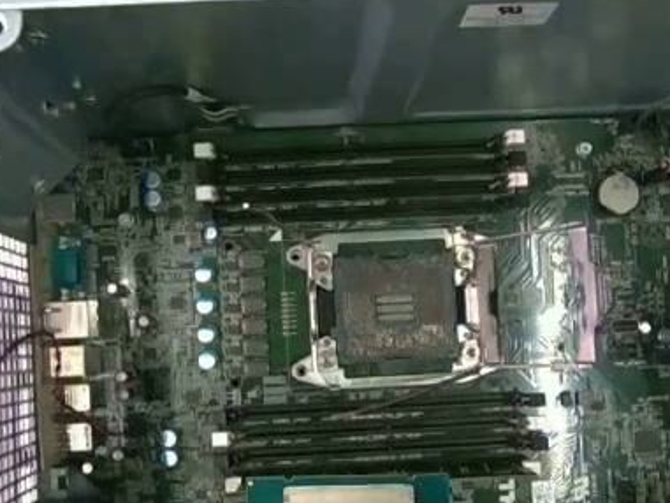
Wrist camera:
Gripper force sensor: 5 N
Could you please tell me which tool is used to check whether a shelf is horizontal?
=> A spirit level.
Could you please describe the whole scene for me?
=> The photo looks down into an open computer case with a green circuit board inside. Near the middle is a metal-framed processor socket, with groups of long dark slots above and below it. Ports and a metal grille are on the left, and a grey metal panel runs along the top.
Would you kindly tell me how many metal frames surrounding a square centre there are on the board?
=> Just one.
How far is pixel <503, 386> from the socket located at <385, 305>?
=> 2.8 in
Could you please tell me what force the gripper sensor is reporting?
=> The gripper force sensor is reporting 5 N.
Depth estimate for the socket located at <385, 305>, please.
=> 13.4 in
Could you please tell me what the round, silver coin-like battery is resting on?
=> The round, silver coin-like battery is on the green circuit board.
